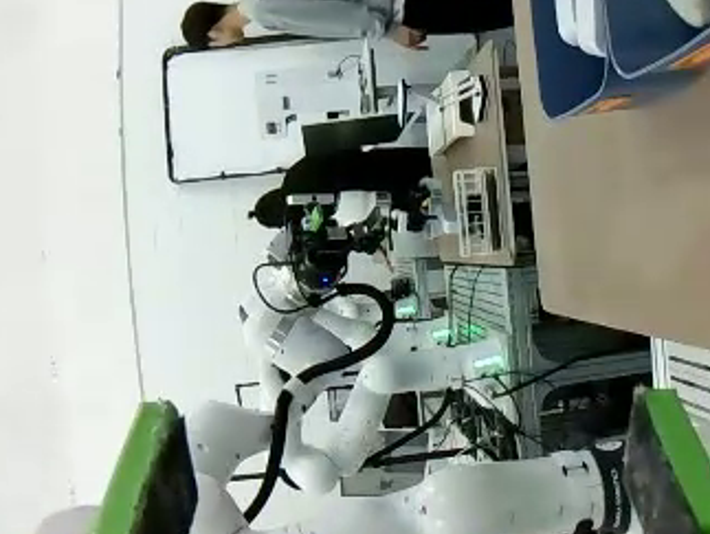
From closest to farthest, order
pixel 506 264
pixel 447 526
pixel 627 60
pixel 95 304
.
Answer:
pixel 627 60
pixel 447 526
pixel 506 264
pixel 95 304

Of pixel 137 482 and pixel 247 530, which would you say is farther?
pixel 247 530

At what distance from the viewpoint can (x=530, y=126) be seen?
1173mm

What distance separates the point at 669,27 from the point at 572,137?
0.407 metres

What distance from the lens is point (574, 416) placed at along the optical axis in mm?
2265

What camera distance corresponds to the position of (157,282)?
5.055 m

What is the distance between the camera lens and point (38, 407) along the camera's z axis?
4757 millimetres

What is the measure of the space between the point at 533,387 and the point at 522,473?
1.093 metres

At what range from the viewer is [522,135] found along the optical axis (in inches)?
84.73

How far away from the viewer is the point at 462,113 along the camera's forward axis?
235.8 centimetres

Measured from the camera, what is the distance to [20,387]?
4.757 metres

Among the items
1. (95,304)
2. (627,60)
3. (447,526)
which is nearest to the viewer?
(627,60)

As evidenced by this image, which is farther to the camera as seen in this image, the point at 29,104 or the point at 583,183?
the point at 29,104

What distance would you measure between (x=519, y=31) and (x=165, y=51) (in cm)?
452.1

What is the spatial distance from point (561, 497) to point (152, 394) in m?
4.268

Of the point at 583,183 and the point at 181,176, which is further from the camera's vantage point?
the point at 181,176

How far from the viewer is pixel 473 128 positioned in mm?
2272

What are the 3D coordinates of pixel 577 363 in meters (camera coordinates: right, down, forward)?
(0.599, 0.270, 2.110)

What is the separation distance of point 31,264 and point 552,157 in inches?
175.17

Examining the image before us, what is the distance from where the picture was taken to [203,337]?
5.044m

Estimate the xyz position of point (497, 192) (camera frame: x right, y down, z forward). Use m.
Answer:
(0.376, -0.197, 2.080)

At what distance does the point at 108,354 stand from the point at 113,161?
1240 mm

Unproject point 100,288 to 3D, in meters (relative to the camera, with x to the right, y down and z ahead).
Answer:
(-1.627, 0.157, 4.924)
